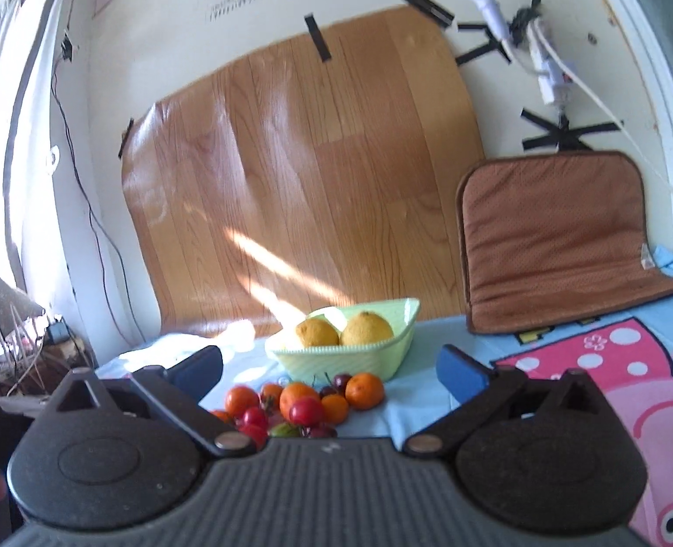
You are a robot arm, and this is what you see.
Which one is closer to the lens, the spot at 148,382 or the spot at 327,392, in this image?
the spot at 148,382
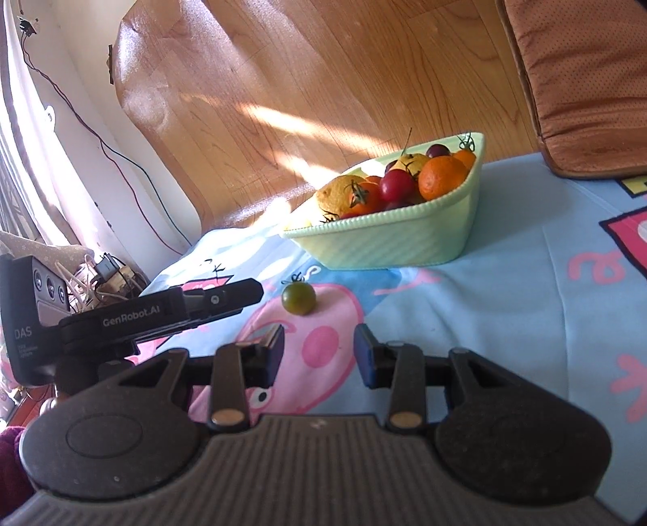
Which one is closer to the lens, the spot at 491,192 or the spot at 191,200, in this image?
the spot at 491,192
